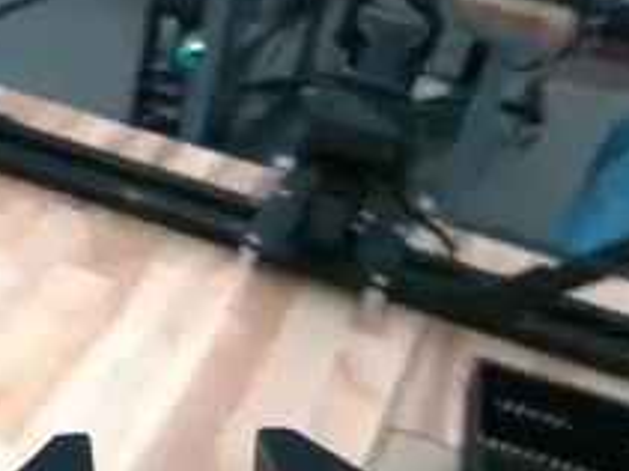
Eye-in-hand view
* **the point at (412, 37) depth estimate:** 74.5 centimeters
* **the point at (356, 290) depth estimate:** 83.8 centimeters
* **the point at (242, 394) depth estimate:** 66.7 centimeters
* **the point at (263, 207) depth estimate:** 86.4 centimeters
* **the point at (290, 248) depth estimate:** 81.7 centimeters
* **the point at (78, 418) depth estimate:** 59.4 centimeters
